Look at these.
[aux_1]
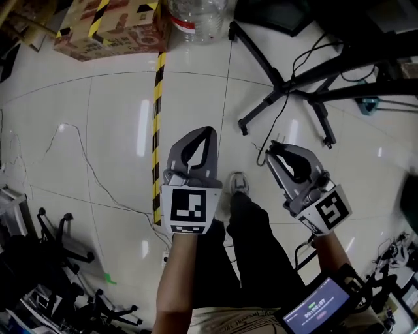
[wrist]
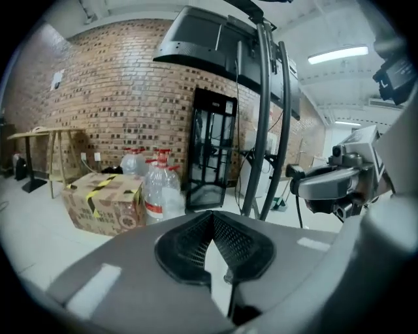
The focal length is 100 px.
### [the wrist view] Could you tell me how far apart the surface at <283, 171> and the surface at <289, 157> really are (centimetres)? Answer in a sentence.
The surface at <289, 157> lies at a distance from the surface at <283, 171> of about 33.8 centimetres.

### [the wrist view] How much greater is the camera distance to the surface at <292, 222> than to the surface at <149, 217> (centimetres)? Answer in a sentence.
Along the optical axis, the surface at <292, 222> is offset behind the surface at <149, 217> by 18.8 centimetres.

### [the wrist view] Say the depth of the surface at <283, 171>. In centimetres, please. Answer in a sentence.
The range from the camera to the surface at <283, 171> is 189.1 centimetres.

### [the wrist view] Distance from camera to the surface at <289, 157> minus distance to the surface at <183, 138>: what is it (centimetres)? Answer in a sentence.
Relative to the surface at <183, 138>, the surface at <289, 157> is further back by 80.5 centimetres.

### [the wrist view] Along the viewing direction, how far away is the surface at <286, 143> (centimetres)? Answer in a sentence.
The z-distance from the camera to the surface at <286, 143> is 47.5 centimetres.

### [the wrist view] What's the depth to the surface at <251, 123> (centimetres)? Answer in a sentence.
The distance from the camera to the surface at <251, 123> is 135.5 centimetres.

